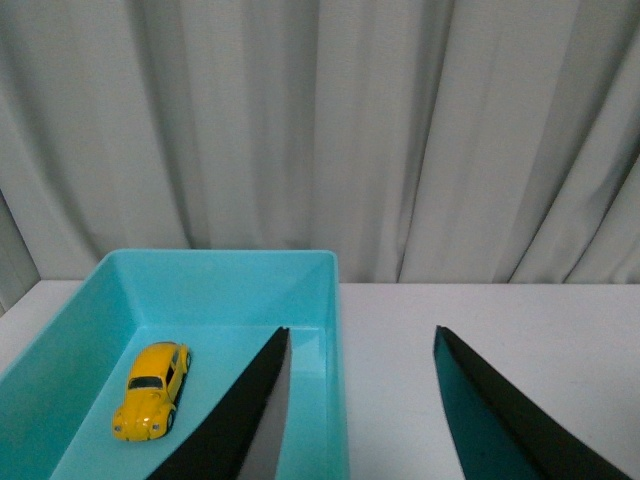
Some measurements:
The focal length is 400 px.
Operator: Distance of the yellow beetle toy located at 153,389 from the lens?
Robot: 0.351m.
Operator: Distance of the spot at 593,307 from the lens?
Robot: 0.520m.
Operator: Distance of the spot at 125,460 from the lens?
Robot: 0.326m.
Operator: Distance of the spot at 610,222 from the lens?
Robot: 0.499m.
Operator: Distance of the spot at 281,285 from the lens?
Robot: 0.441m.
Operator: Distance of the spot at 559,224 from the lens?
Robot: 0.494m.
